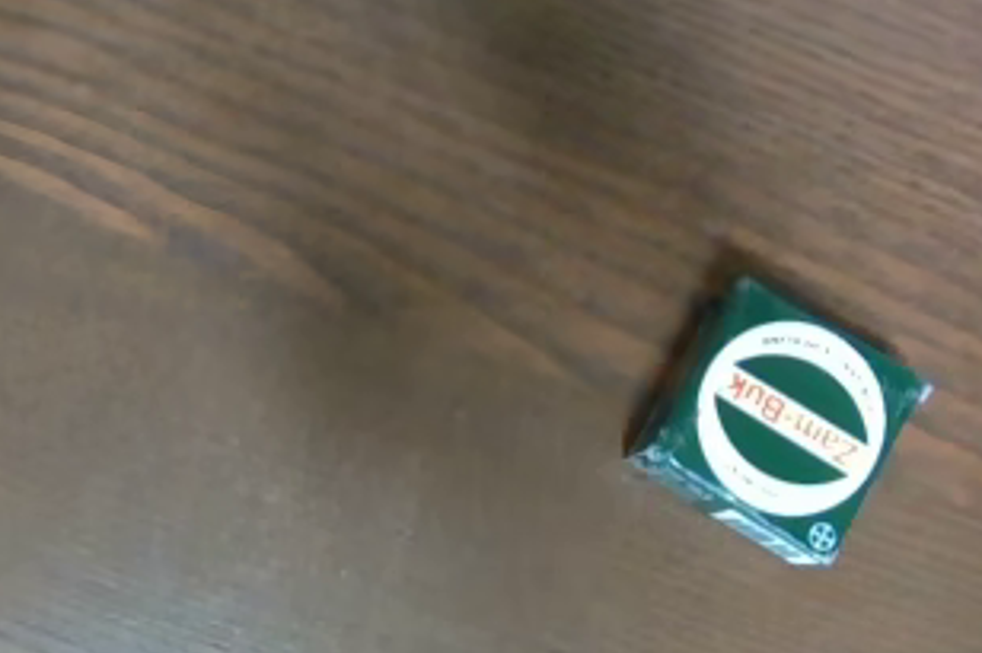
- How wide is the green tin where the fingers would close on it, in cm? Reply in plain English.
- 6.4 cm, roughly.
